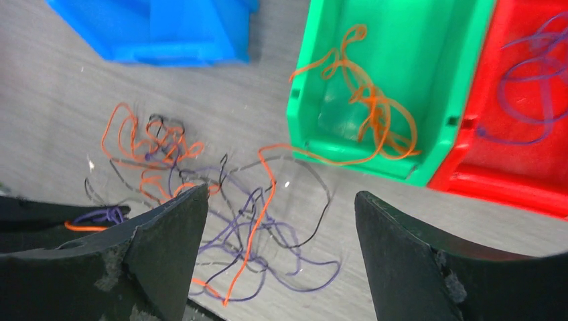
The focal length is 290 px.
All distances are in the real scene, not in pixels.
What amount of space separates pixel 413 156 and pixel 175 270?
0.679 ft

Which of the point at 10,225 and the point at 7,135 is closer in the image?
the point at 10,225

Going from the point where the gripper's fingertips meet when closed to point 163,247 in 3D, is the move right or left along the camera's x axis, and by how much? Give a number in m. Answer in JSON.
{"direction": "left", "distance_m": 0.038}

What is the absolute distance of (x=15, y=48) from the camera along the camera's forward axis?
40.9 centimetres

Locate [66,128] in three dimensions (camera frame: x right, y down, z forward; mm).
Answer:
(-303, -46, 396)

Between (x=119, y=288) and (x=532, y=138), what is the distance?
1.024 feet

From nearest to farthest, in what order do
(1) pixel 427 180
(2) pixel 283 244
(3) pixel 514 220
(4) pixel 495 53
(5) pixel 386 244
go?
(5) pixel 386 244 → (4) pixel 495 53 → (1) pixel 427 180 → (3) pixel 514 220 → (2) pixel 283 244

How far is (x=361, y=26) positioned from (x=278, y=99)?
108mm

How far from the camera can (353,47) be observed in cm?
28.0

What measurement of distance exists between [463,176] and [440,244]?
18.0 cm

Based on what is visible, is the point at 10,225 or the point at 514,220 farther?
the point at 514,220

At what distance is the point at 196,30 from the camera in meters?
0.324

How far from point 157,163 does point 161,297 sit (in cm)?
29.3

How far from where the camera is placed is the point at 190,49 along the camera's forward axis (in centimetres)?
26.9

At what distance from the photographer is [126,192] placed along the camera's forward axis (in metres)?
0.378

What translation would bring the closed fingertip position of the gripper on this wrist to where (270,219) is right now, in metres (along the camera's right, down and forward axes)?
(-0.014, 0.048, 0.175)

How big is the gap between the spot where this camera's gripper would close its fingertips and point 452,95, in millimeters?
138

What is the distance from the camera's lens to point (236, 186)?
0.333m

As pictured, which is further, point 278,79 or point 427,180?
point 278,79

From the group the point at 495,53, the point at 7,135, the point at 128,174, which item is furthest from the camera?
the point at 7,135

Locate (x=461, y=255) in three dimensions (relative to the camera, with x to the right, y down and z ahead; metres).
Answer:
(0.039, 0.021, 0.063)

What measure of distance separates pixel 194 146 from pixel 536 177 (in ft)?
1.114

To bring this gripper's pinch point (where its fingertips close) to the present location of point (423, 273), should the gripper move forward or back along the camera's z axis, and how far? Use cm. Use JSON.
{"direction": "back", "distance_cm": 7.4}

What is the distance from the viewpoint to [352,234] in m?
0.301

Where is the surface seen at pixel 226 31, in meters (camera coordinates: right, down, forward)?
(-0.049, -0.109, 0.241)

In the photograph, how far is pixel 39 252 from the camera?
0.207ft

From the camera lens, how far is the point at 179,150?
1.143 feet
